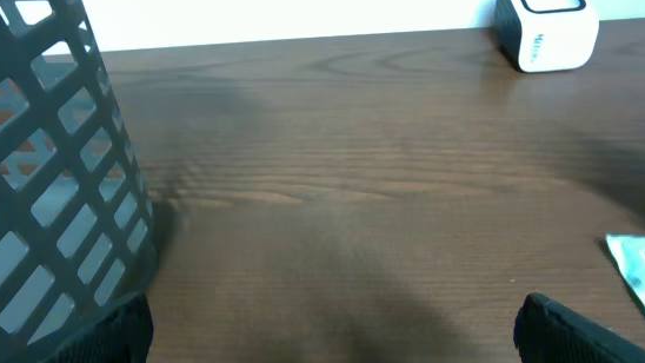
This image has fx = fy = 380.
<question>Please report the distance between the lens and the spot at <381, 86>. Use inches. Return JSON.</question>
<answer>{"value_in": 17.5}</answer>
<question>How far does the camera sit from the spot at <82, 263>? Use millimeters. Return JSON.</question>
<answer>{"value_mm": 200}</answer>
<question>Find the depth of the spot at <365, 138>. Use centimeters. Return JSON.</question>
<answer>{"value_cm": 37.5}</answer>
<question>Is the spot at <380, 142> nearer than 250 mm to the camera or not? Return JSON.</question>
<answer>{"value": false}</answer>
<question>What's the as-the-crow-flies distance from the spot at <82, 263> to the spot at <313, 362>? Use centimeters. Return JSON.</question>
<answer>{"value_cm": 13.7}</answer>
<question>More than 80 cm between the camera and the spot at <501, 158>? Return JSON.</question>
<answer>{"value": false}</answer>
